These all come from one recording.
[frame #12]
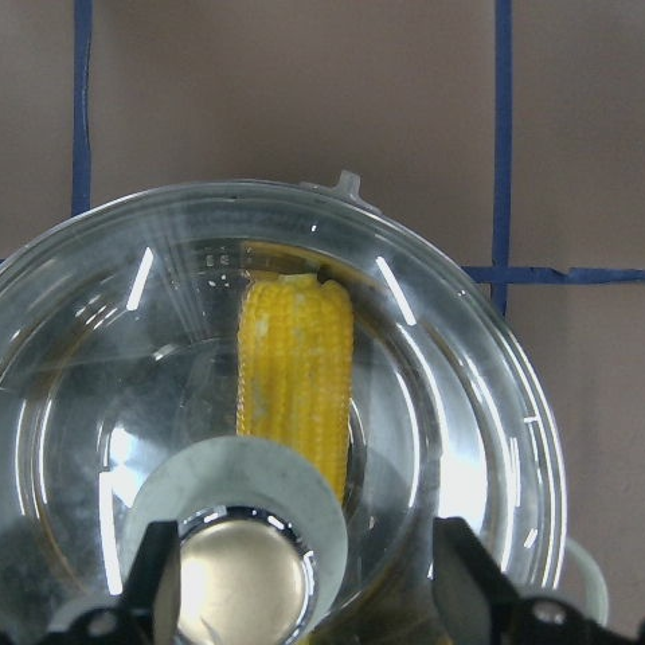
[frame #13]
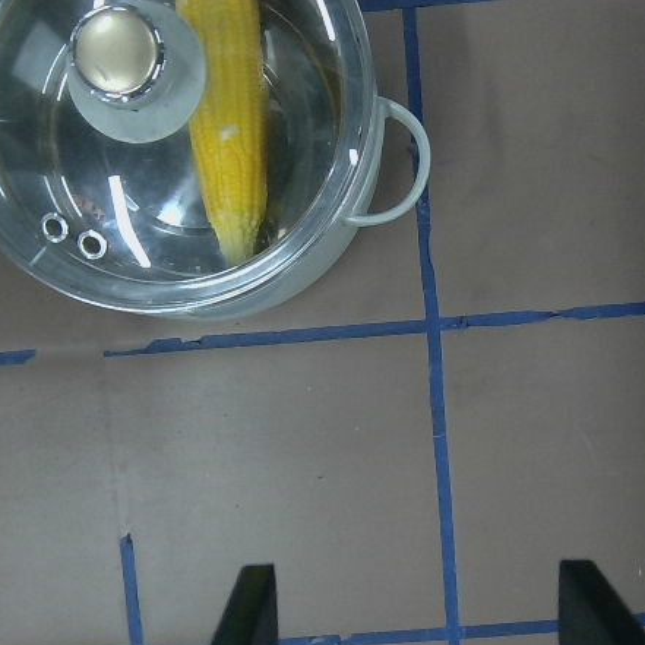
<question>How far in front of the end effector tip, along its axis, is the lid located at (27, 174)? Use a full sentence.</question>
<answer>The fingertips would draw even with the lid located at (27, 174) after a forward move of 0.258 meters.</answer>
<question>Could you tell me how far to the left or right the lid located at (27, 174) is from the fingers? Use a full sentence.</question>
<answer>Measured sideways from the fingers, the position of the lid located at (27, 174) is 0.213 meters left.</answer>
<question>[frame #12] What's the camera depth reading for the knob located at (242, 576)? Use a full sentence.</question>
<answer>From where the picture was taken, the knob located at (242, 576) is about 0.160 meters away.</answer>
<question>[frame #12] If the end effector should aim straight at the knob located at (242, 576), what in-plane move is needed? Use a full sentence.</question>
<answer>To point right at the knob located at (242, 576), I need to shift 0.016 meters left and 0.008 meters down.</answer>
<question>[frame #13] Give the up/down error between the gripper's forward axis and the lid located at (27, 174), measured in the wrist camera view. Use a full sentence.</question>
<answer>In the eye-in-hand camera, the up/down gap between the gripper's aim and the lid located at (27, 174) is 0.133 meters up.</answer>
